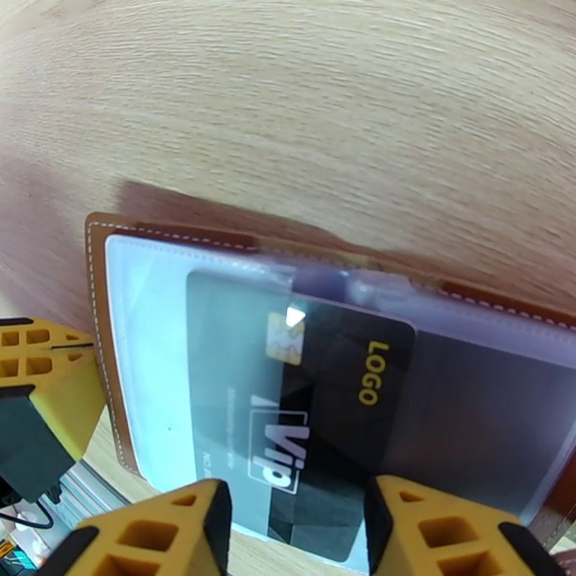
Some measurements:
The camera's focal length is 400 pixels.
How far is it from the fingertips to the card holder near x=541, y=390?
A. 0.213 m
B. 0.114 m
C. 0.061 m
C
